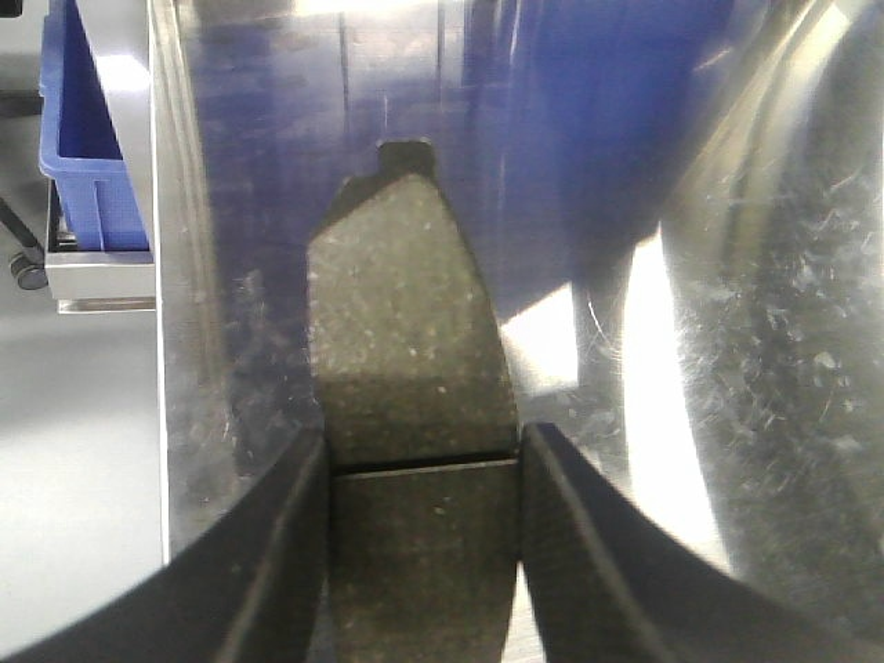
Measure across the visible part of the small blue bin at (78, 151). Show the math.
Real span: about 24.6 cm
Edges: (43, 36), (108, 250)
Span in pixels = sqrt((108 - 43)^2 + (250 - 36)^2) = 224 px
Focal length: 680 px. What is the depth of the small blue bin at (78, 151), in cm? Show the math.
Depth = focal length * real span / span in pixels = 680 * 24.6 / 224 = 74.7 cm
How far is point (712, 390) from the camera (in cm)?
33.9
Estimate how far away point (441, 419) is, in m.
0.123
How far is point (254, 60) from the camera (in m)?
0.409
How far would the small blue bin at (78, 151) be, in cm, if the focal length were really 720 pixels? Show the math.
Depth = focal length * real span / span in pixels = 720 * 24.6 / 224 = 79.1 cm
